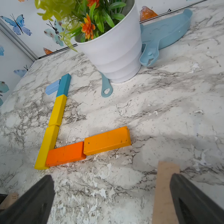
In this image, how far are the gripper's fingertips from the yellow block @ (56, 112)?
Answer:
The yellow block @ (56, 112) is 27.7 cm away.
